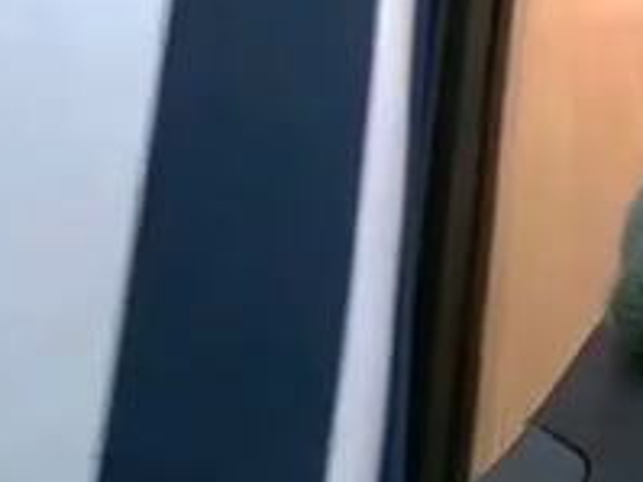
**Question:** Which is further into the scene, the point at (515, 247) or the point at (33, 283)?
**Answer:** The point at (515, 247).

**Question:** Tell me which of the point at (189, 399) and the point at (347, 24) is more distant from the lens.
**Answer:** The point at (347, 24).

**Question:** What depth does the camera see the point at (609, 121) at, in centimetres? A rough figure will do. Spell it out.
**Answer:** Twenty-six centimetres.

